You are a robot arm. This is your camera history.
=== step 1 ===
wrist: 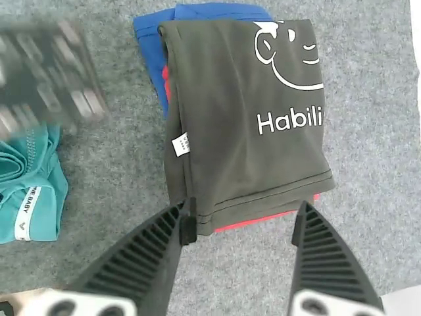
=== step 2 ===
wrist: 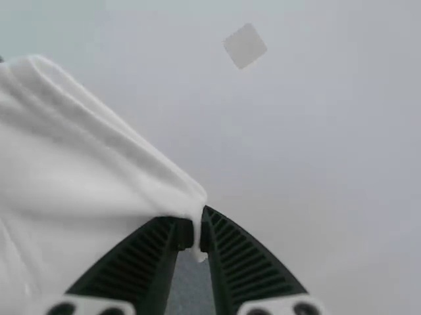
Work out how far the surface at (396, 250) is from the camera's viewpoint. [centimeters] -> 57.9
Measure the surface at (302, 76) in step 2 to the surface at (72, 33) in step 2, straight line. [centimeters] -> 39.8
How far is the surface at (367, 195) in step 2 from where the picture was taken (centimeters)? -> 55.6
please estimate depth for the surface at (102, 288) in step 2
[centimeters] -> 8.0
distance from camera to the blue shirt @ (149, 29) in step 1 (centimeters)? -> 28.3
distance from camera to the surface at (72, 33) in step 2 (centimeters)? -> 50.9
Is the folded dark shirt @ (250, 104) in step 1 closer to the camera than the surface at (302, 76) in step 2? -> yes
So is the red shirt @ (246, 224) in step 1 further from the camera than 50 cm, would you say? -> no
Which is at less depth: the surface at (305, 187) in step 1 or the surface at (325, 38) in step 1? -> surface at (305, 187) in step 1
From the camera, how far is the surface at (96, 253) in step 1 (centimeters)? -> 27.0
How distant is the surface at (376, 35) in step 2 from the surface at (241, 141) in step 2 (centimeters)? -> 27.2
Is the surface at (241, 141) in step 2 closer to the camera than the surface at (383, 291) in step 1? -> no
